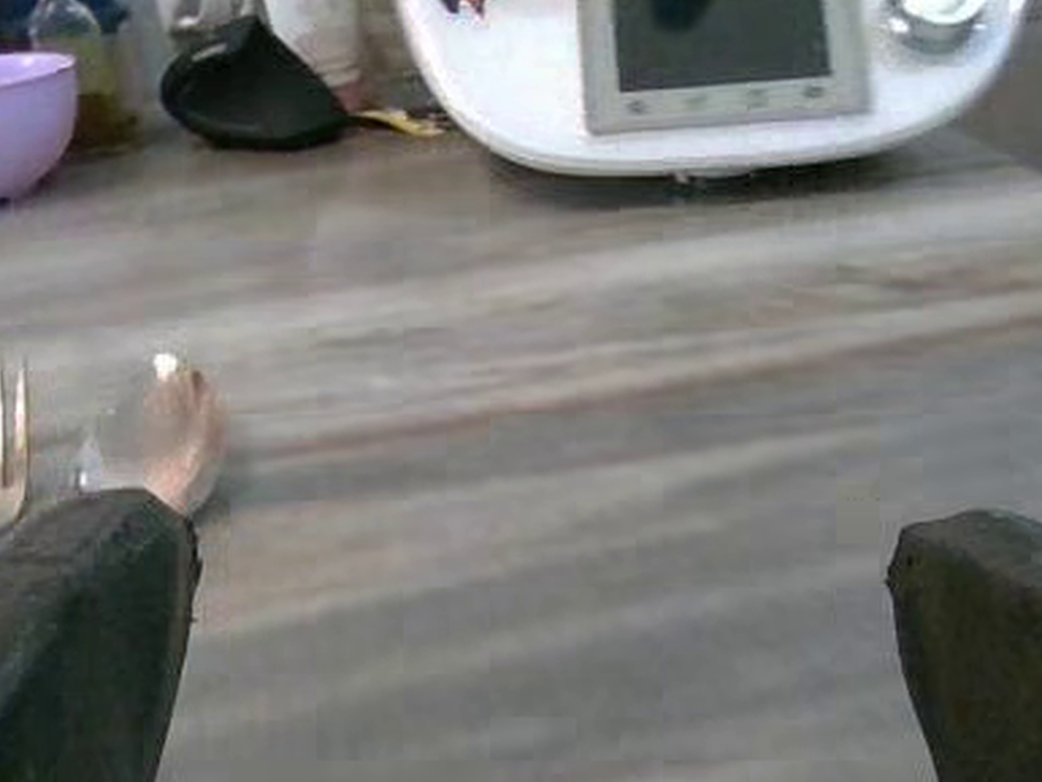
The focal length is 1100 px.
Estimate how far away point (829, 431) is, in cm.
29.5
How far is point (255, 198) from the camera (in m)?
0.556
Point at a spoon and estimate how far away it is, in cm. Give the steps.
Pixel: (155, 442)
Edge pixels: (101, 416), (222, 445)
Size in pixels = √((222 − 101)² + (445 − 416)²) = 124 px
Physical size ≈ 3.3 cm
Distance from the camera = focal length × physical size / size in pixels = 1100 × 3.3 / 124 = 29.3 cm
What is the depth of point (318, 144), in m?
0.644
